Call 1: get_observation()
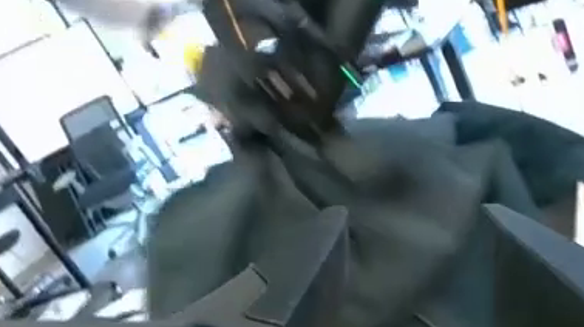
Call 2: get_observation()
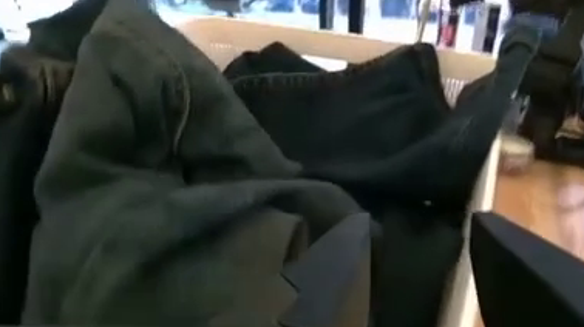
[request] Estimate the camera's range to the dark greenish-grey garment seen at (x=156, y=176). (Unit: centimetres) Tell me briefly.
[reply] Estimated at 24 cm.
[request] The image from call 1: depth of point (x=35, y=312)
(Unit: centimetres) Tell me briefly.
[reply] I'd estimate 362 cm.
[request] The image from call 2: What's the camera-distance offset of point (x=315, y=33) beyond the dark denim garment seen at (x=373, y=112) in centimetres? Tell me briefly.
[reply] It's 9 cm deeper.
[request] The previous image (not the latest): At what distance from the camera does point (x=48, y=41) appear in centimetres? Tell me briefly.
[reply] It's roughly 414 cm from the lens.
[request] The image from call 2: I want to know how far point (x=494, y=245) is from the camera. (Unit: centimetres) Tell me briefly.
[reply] Roughly 8 cm.
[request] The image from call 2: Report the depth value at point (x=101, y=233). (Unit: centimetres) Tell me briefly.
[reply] 20 cm, roughly.
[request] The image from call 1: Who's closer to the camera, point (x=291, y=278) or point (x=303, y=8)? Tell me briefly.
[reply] point (x=291, y=278)
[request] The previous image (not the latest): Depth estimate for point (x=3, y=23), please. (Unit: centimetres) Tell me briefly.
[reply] Approximately 430 cm.
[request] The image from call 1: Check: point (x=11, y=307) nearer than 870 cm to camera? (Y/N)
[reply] Y
